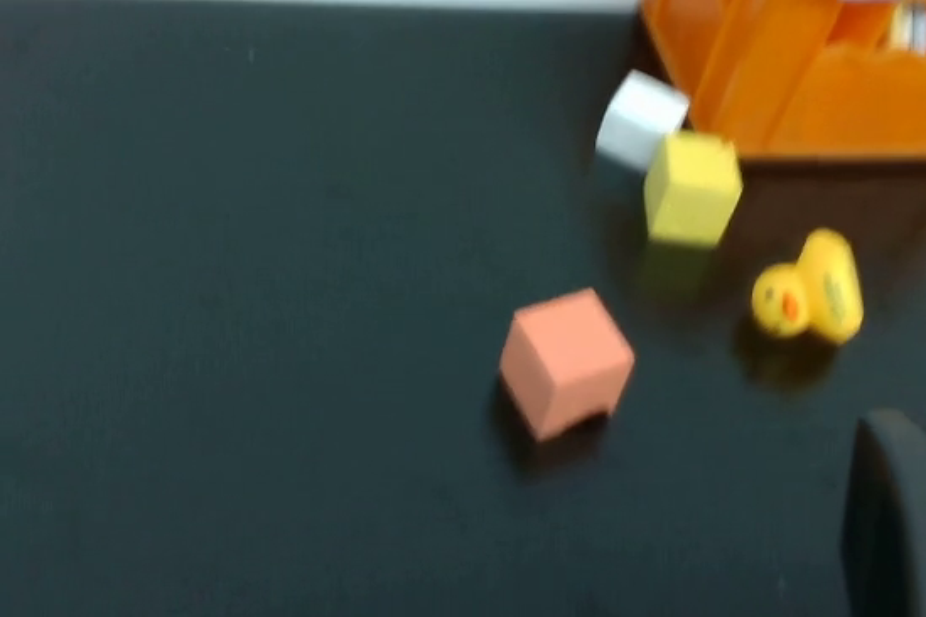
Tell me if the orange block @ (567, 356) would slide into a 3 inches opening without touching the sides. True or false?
true
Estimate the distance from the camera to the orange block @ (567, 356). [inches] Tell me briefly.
About 16.1 inches.
